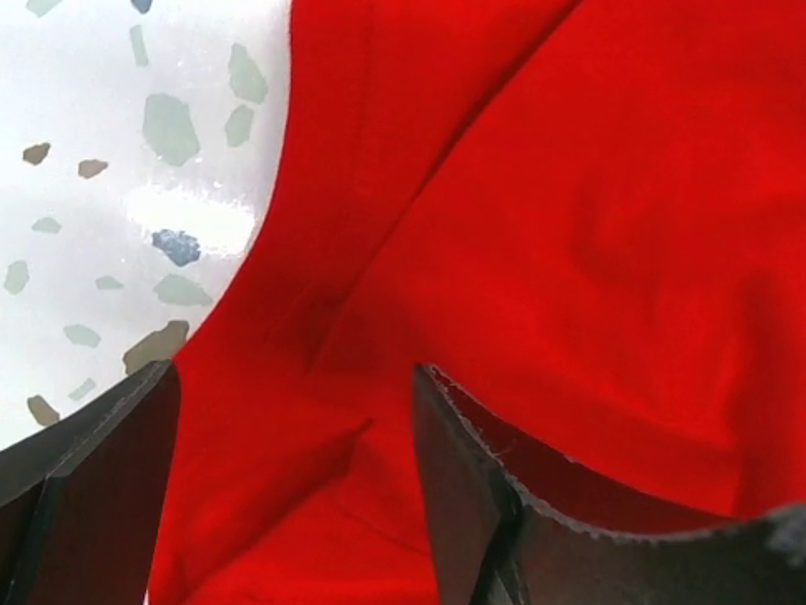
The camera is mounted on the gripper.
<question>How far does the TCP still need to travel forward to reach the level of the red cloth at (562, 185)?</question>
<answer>Approximately 4.4 centimeters</answer>
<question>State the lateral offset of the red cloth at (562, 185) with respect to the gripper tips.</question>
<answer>Right 6.8 centimeters</answer>
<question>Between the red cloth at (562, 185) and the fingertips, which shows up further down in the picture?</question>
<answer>The fingertips</answer>
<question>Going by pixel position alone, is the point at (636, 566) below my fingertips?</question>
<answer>Yes</answer>
